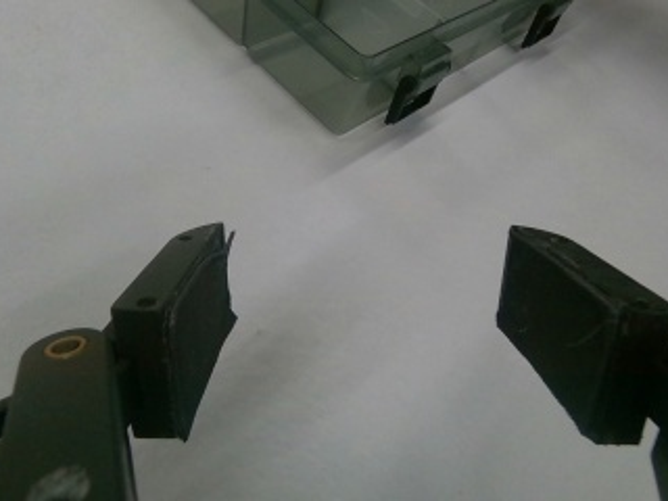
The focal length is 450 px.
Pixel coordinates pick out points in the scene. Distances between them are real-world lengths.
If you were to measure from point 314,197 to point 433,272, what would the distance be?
53mm

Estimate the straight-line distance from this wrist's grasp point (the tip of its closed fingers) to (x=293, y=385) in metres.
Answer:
0.050

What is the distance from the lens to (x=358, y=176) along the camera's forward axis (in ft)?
0.609

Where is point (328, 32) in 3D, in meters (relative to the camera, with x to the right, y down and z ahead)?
(-0.002, -0.077, 0.160)

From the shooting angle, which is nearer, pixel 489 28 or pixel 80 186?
pixel 80 186

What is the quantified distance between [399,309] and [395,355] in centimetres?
1.7

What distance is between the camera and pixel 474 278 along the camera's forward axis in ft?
0.571

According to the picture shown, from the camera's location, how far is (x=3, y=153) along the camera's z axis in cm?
15.2

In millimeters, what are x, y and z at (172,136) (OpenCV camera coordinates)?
(-63, -44, 173)

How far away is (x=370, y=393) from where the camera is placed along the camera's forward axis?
14.2cm

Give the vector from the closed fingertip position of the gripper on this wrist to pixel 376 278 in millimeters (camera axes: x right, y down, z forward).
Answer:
(9, 8, 52)

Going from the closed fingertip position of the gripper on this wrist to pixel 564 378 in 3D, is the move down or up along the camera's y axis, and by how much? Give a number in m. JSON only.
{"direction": "down", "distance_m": 0.021}

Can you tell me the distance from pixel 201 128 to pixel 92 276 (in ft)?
0.239

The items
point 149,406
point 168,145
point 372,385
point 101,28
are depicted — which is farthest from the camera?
point 101,28

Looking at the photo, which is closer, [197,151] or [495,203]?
[197,151]

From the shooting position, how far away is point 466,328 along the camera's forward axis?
0.532 feet

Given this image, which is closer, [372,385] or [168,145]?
[372,385]

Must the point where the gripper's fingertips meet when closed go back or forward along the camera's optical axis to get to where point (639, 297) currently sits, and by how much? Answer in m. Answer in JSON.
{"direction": "back", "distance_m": 0.040}

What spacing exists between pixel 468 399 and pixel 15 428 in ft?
0.427

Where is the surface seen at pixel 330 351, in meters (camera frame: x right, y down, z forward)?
(-0.001, 0.033, 0.146)

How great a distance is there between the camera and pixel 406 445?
0.137 meters

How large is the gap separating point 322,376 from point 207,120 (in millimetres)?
111

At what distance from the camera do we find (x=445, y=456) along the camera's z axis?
0.454 feet

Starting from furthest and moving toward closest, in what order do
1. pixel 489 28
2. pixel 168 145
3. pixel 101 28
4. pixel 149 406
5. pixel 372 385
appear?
pixel 489 28
pixel 101 28
pixel 168 145
pixel 372 385
pixel 149 406

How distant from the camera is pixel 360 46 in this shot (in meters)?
0.216

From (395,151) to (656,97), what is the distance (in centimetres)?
18.6

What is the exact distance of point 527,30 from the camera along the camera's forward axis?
264 millimetres
